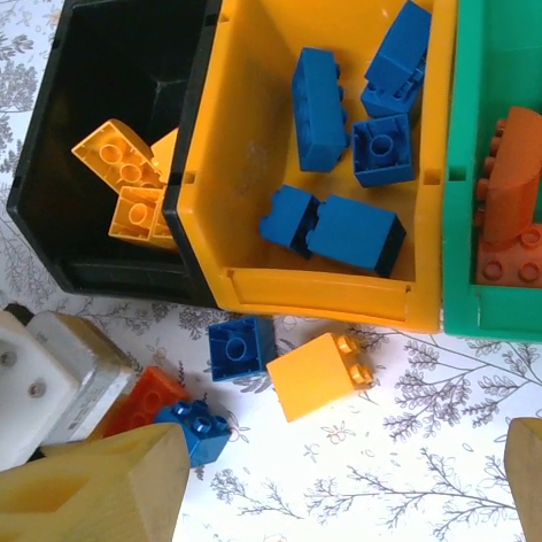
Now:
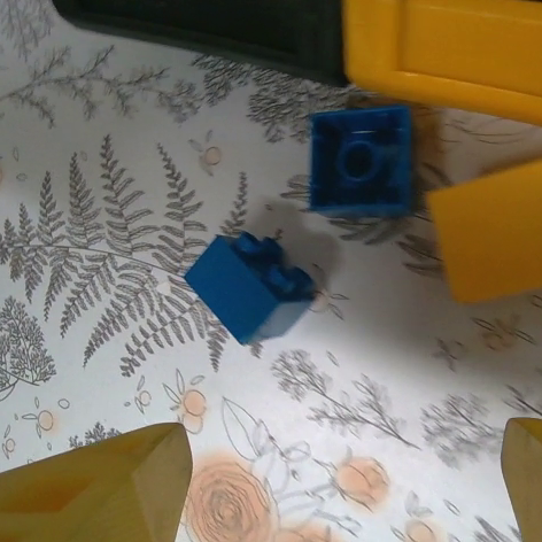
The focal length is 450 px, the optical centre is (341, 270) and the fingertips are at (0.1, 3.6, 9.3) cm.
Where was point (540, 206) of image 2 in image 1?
[319, 361]
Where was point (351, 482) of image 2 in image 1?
out of view
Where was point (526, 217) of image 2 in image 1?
[314, 368]
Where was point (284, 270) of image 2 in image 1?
[204, 419]
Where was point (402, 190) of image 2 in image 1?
[259, 362]
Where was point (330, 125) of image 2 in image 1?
[218, 331]
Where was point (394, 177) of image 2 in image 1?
[255, 355]
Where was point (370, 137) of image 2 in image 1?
[240, 335]
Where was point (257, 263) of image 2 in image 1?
[187, 419]
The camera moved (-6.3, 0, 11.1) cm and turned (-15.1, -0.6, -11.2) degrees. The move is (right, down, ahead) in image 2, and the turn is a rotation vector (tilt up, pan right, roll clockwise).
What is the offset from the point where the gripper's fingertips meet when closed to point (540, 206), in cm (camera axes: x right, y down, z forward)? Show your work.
Match in image 1: (319, 361)
Lens distortion: small
Without the rotation = (319, 361) rotated by (15.1, 0.6, 11.2) degrees = (319, 236)
Shift in x = 319 − 540 = -221 px
Pixels from centre = 319 − 341 = -22 px
Depth = (focal length × move right − pixels from centre × move ahead) / shift = (450 × (-6.3) − (-22) × 11.1) / (-221) = (-2835 − (-244.2)) / (-221) = -2590.8 / (-221) = 11.7 cm
Right of the camera = (x − centre x) × depth / focal length = (540 − 341) × 11.7 / 450 = 5.2 cm
Down from the camera = (y − centre y) × depth / focal length = (206 − 270) × 11.7 / 450 = -1.7 cm
Offset = (right, down, depth) − fingertips = (5.2, -1.7, 11.7) − (0.1, 3.6, 9.3) = (5.1, -5.3, 2.4) cm
Between the fingers? no
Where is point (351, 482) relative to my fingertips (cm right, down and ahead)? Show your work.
Match in image 1: out of view, so can't triangulate
Depth ≈ 16.0 cm
Right of the camera = (x − centre x) × depth / focal length = (351 − 341) × 16.0 / 450 = 0.4 cm
Down from the camera = (y − centre y) × depth / focal length = (482 − 270) × 16.0 / 450 = 7.5 cm
Offset = (right, down, depth) − fingertips = (0.4, 7.5, 16.0) − (0.1, 3.6, 9.3) = (0.3, 3.9, 6.7) cm
Between the fingers? no
